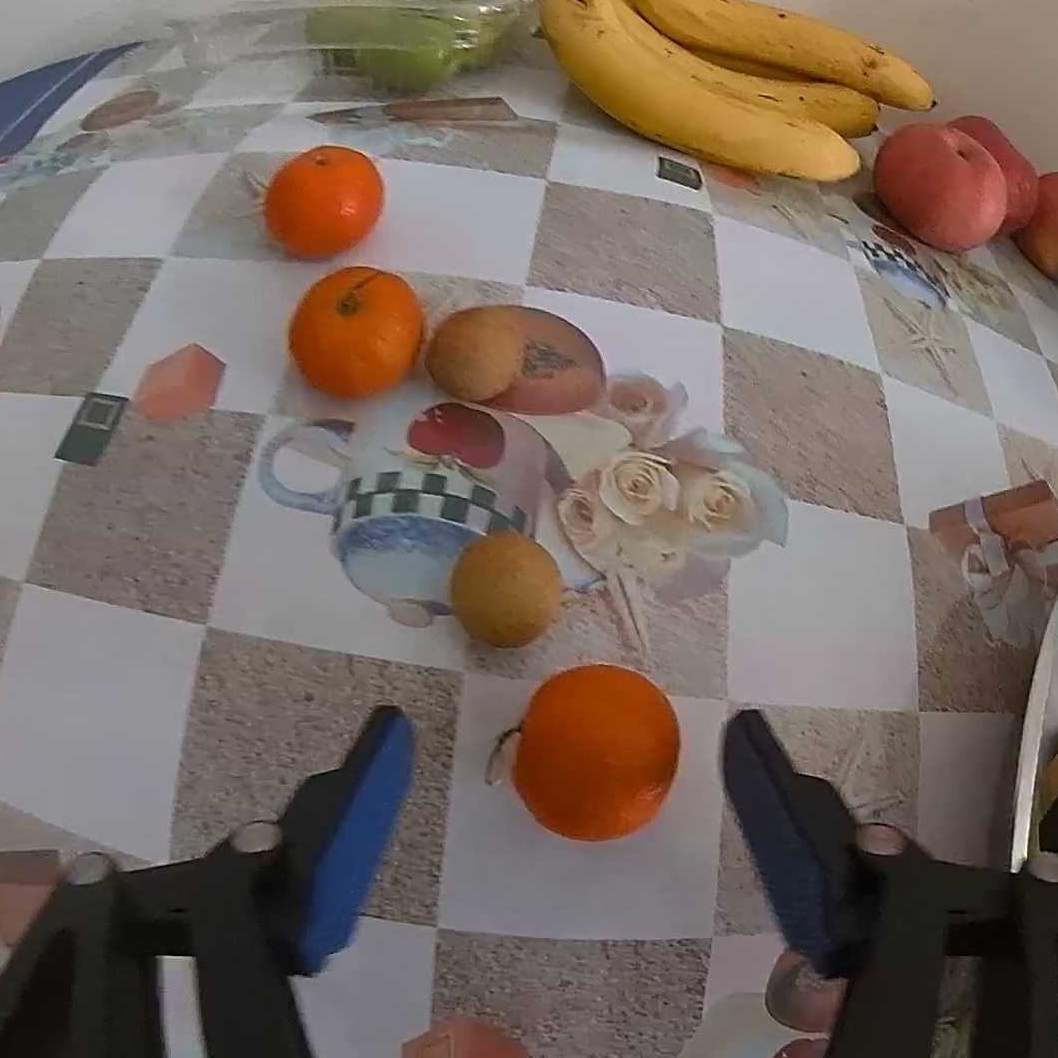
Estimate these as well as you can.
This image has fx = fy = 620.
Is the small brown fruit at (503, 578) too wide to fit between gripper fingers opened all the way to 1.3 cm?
Yes.
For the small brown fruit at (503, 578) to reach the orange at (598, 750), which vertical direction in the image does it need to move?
down
